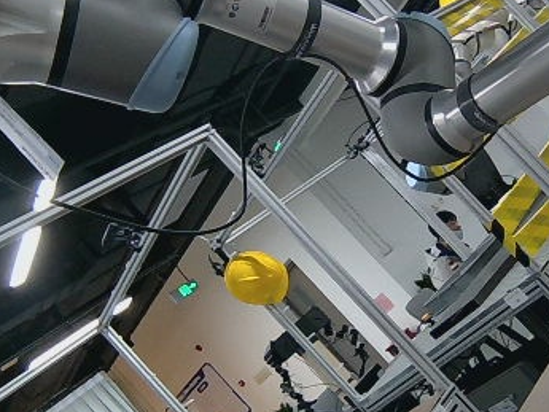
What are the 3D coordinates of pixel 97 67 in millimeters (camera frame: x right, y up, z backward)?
(-184, 145, -811)

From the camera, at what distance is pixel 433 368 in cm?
182.2

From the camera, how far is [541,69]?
814 millimetres

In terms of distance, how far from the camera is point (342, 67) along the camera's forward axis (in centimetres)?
104.7

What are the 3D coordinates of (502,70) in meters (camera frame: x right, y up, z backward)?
(0.272, 0.163, -0.862)

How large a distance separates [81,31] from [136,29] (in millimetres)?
54

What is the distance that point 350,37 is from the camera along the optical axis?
1.017 meters

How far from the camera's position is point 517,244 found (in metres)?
2.279

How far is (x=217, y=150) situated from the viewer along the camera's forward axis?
6.407ft

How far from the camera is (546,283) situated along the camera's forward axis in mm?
2228

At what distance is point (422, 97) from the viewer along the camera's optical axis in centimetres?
99.3

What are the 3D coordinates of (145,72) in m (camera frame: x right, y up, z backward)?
(-0.137, 0.143, -0.821)

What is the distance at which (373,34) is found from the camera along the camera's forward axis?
3.381ft
